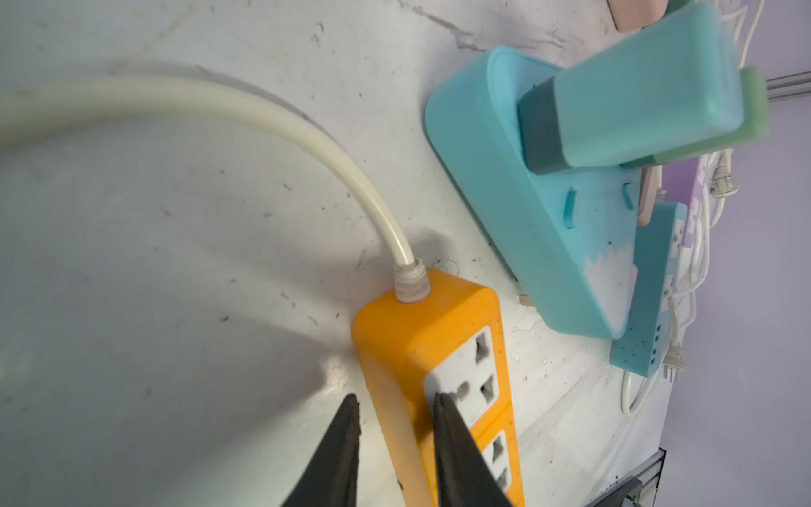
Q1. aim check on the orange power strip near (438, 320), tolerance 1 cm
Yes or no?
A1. no

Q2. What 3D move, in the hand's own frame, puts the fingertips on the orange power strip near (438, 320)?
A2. right 1.3 cm, up 2.6 cm and forward 1.2 cm

